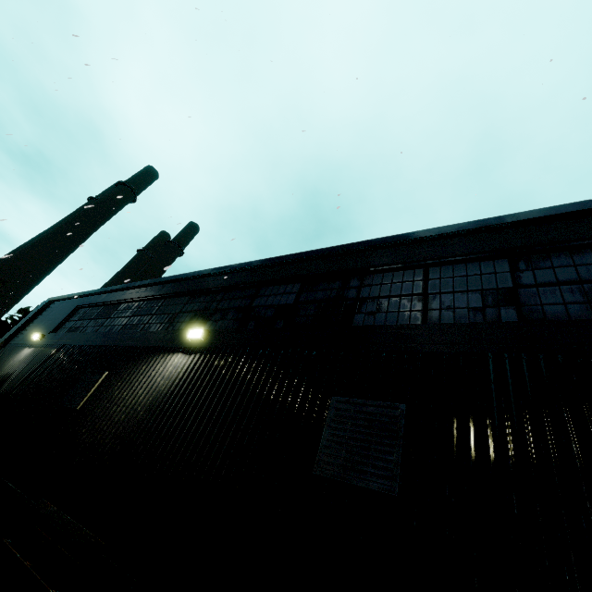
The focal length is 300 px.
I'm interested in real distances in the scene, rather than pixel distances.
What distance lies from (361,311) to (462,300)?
5.35 feet

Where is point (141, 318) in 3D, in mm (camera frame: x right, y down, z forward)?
(-4870, 712, 9305)

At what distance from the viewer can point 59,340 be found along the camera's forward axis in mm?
10648

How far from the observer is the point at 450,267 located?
17.0ft

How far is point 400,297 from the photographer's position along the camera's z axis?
205 inches

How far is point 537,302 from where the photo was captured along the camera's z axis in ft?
13.3

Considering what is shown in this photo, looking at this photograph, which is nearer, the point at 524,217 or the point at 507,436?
the point at 507,436

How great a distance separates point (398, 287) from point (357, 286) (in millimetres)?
815

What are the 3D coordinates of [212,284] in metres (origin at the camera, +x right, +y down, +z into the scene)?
(-2.39, -0.33, 8.46)

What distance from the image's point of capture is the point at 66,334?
10.8 metres

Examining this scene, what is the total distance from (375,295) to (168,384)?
179 inches

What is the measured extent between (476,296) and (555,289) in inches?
36.6

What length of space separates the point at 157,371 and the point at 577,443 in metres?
6.92

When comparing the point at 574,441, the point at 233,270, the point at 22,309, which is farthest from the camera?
the point at 22,309

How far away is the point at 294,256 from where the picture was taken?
23.8 ft

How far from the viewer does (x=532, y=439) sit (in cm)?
295

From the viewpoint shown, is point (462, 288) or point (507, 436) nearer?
point (507, 436)

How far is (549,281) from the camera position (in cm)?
420

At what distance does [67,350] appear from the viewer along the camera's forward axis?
9.72m

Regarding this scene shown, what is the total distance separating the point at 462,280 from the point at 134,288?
10.7 metres

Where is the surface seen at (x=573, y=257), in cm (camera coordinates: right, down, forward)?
(403, -56, 429)

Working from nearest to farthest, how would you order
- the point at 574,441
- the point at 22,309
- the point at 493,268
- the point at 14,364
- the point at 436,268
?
the point at 574,441
the point at 493,268
the point at 436,268
the point at 14,364
the point at 22,309

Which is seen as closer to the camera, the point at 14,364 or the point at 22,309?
the point at 14,364
